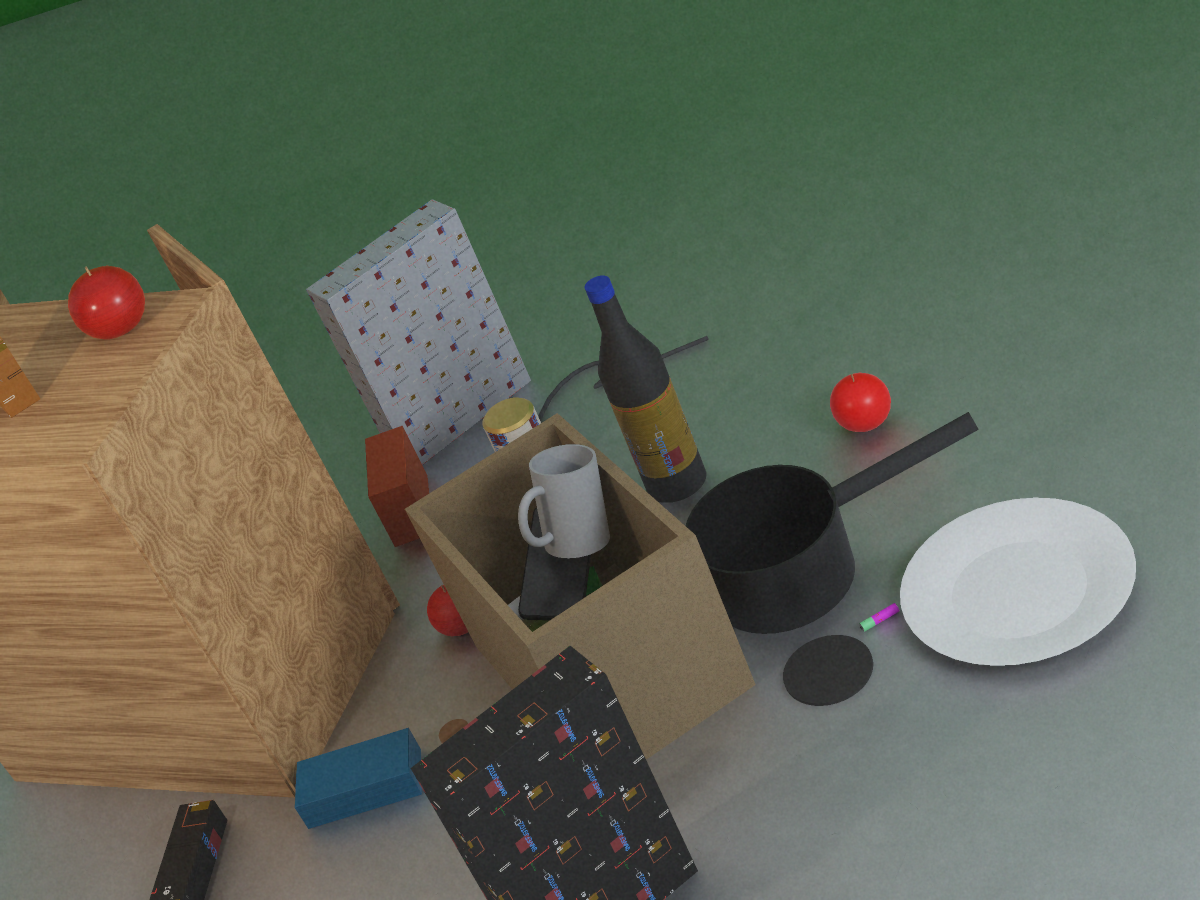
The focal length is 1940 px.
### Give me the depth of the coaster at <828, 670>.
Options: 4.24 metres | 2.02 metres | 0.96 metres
2.02 metres

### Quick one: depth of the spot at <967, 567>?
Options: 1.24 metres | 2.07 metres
2.07 metres

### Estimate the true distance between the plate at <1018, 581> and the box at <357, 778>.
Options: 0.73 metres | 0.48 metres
0.73 metres

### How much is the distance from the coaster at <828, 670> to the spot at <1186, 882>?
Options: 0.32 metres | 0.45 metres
0.45 metres

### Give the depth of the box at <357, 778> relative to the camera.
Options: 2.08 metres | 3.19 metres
2.08 metres

